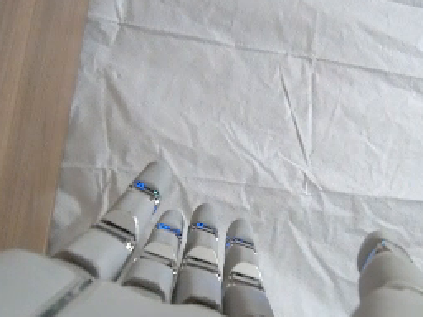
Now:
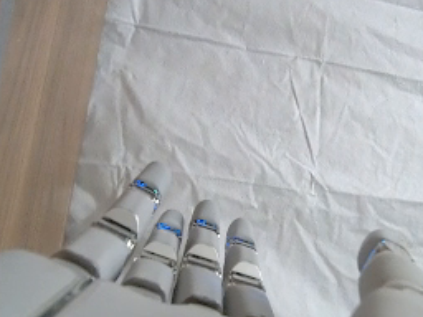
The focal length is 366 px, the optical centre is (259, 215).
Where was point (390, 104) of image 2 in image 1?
[383, 101]
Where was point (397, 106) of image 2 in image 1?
[390, 103]
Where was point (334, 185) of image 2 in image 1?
[328, 184]
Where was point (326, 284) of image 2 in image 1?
[322, 286]
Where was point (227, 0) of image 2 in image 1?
out of view
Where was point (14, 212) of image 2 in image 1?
out of view
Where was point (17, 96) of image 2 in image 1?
out of view
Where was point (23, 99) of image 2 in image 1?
out of view
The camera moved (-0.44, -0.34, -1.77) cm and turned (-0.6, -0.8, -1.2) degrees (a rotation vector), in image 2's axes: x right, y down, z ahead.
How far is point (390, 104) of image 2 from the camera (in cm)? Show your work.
Same point in image 1: (383, 101)
Lens distortion: small, but non-square pixels can throw off triangulation
Depth ≈ 62.3 cm
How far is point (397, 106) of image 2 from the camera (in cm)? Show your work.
Same point in image 1: (390, 103)
Lens distortion: small, but non-square pixels can throw off triangulation
Depth ≈ 62.5 cm
